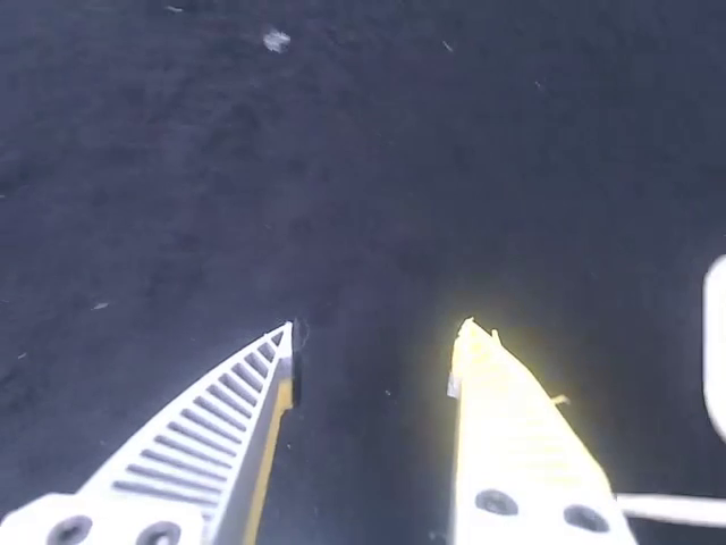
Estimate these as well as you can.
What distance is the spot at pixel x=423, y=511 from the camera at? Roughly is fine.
16 centimeters.
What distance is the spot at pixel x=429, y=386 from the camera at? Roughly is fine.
17 centimeters.
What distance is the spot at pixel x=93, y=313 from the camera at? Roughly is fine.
17 centimeters.
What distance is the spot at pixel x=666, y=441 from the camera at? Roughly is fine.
17 centimeters.
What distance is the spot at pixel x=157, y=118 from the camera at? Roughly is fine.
20 centimeters.
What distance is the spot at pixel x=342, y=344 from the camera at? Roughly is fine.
18 centimeters.
